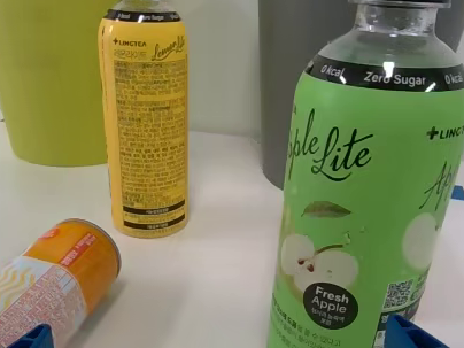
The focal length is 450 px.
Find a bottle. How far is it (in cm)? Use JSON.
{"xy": [377, 140], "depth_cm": 14.2}
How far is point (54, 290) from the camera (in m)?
0.229
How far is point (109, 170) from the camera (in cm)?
35.0
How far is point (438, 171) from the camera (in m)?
0.148
